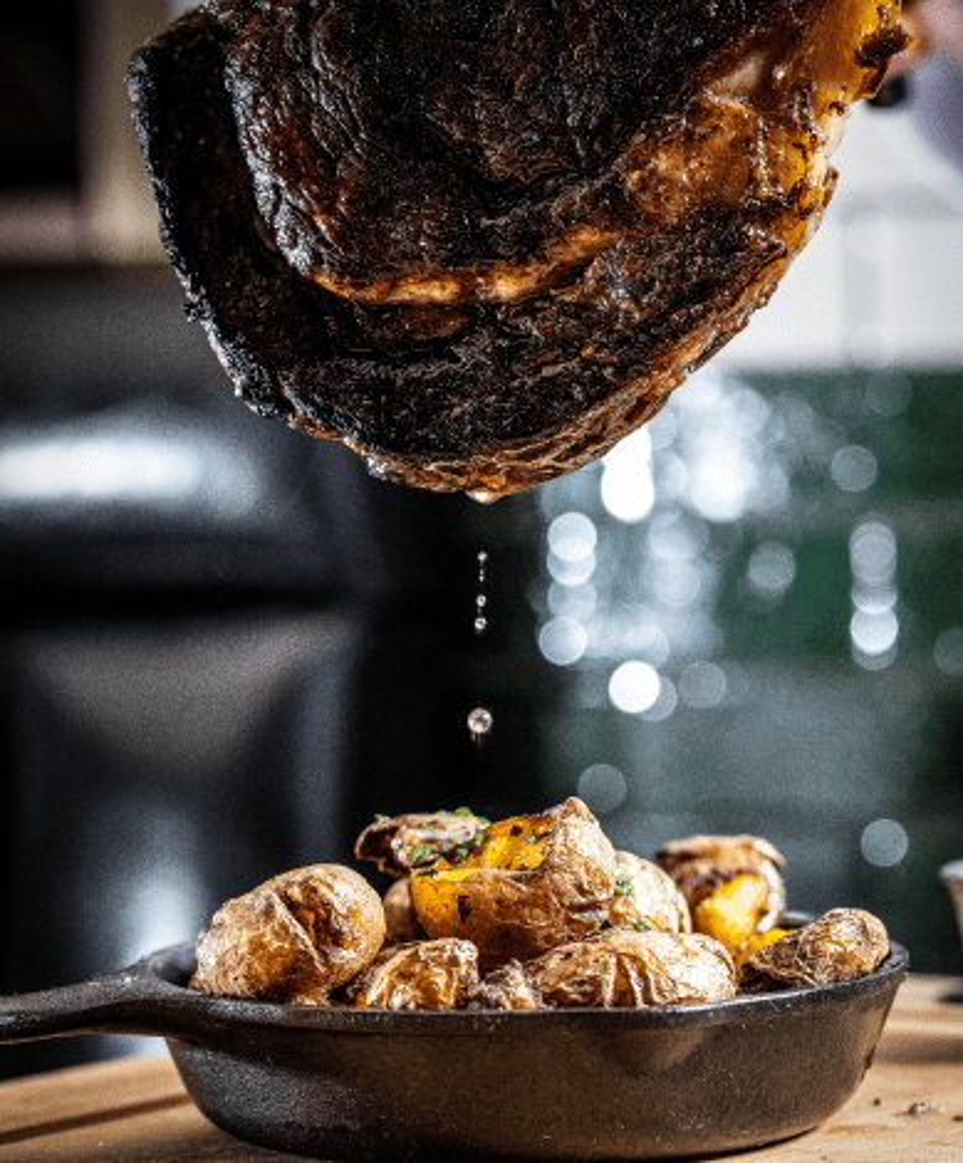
real length of the skillet rim at x=503, y=1023? (in m) Round it.
roughly 0.17 m
How big is the roasted potato at x=634, y=971 along its longest side? (in m) Round it.
roughly 0.05 m
distance from camera to the skillet rim at x=503, y=1023? (in m) Round it.
roughly 0.43 m
